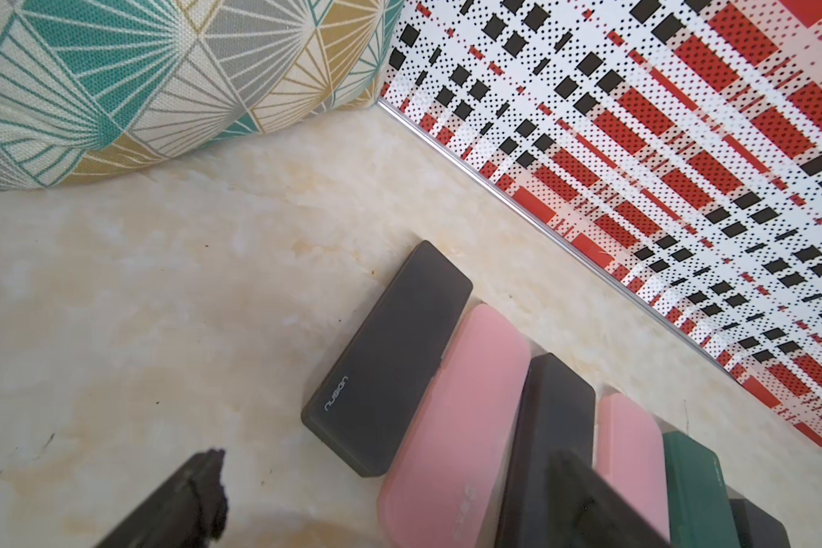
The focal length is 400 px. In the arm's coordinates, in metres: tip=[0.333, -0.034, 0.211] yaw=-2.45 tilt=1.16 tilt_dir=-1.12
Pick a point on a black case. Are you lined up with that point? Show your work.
Black case: at (361, 406)
Where the gripper would land if lowered straight down: (220, 524)
Error right in the picture ≈ 0.076 m
Error up in the picture ≈ 0.067 m
Picture right, in the arm's axes = (cos(yaw), sin(yaw)) = (cos(-2.45), sin(-2.45)) = (-0.770, -0.638)
Picture up, in the arm's axes = (-sin(yaw), cos(yaw)) = (0.638, -0.770)
Move = error right · picture right + error up · picture up = 0.076 · (-0.770, -0.638) + 0.067 · (0.638, -0.770) = (-0.016, -0.100) m
New position = tip + move = (0.333, -0.034) + (-0.016, -0.100) = (0.317, -0.134) m
Distance to move = √((-0.016)² + (-0.100)²) = 0.101 m
Lined up (within 0.02 m)? 0.101 ≥ 0.02, so no
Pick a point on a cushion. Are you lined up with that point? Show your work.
Cushion: at (137, 25)
Where the gripper would land if lowered straight down: (220, 524)
Error right in the picture ≈ -0.112 m
Error up in the picture ≈ 0.194 m
Picture right, in the arm's axes = (cos(yaw), sin(yaw)) = (cos(-2.45), sin(-2.45)) = (-0.770, -0.638)
Picture up, in the arm's axes = (-sin(yaw), cos(yaw)) = (0.638, -0.770)
Move = error right · picture right + error up · picture up = -0.112 · (-0.770, -0.638) + 0.194 · (0.638, -0.770) = (0.210, -0.078) m
New position = tip + move = (0.333, -0.034) + (0.210, -0.078) = (0.543, -0.112) m
Distance to move = √(0.210² + (-0.078)²) = 0.224 m
Lined up (within 0.02 m)? 0.224 ≥ 0.02, so no
